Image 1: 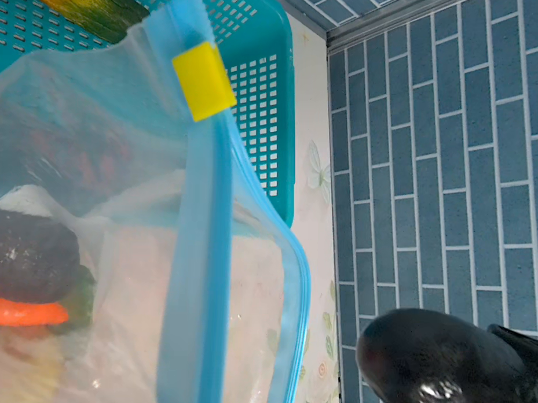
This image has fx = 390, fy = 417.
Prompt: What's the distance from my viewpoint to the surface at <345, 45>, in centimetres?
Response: approx. 85.7 cm

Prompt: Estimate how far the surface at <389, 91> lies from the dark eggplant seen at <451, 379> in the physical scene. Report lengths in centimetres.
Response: approx. 73.8 cm

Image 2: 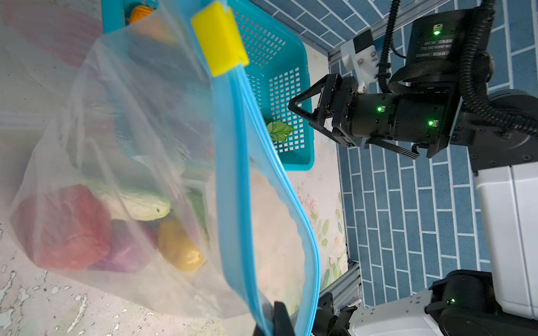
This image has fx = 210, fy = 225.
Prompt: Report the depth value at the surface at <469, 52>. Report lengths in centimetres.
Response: approx. 20.5 cm

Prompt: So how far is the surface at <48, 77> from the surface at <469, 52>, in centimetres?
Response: approx. 46.5 cm

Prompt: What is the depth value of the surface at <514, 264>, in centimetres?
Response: approx. 22.0 cm

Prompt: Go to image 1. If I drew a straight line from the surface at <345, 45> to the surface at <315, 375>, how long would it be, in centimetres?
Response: approx. 61.3 cm

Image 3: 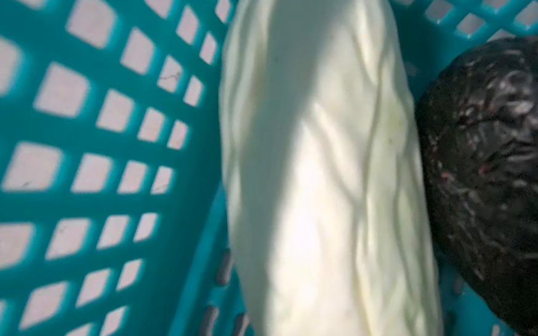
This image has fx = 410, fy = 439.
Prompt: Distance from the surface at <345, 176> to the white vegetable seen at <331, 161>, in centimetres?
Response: approx. 0.4 cm

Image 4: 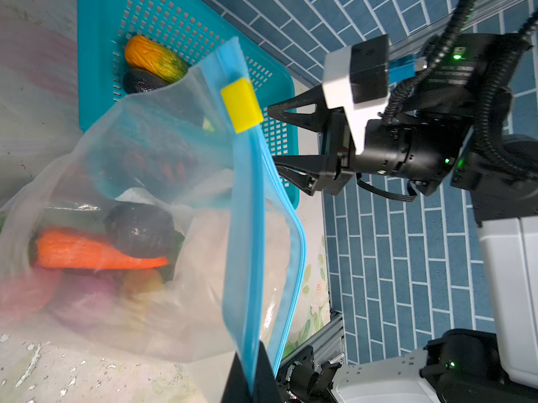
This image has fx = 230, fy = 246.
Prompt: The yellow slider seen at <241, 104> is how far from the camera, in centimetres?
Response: approx. 8.5 cm

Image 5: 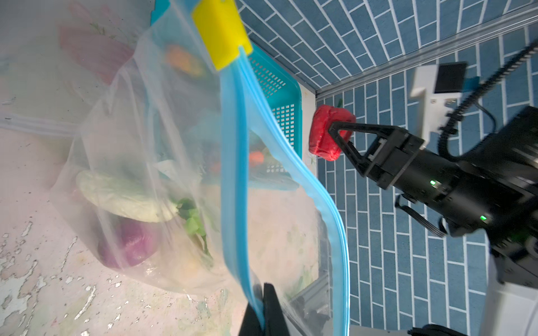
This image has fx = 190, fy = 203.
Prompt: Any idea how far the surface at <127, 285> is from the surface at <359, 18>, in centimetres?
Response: approx. 73.5 cm

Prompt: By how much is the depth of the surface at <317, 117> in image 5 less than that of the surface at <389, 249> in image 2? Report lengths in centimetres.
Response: 42.2 cm

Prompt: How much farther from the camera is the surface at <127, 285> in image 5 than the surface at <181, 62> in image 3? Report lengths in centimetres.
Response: 20.9 cm

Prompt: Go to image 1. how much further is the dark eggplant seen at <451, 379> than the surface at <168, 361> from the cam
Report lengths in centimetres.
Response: approx. 5.4 cm

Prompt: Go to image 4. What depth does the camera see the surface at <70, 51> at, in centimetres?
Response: approx. 28.6 cm

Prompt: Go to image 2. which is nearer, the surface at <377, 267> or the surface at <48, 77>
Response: the surface at <48, 77>

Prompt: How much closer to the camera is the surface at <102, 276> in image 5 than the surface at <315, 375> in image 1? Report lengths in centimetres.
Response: 40.9 cm

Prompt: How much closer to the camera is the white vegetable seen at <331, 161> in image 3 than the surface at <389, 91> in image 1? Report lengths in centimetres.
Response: 73.5 cm

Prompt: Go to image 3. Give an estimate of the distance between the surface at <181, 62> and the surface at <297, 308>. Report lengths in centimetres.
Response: approx. 5.2 cm

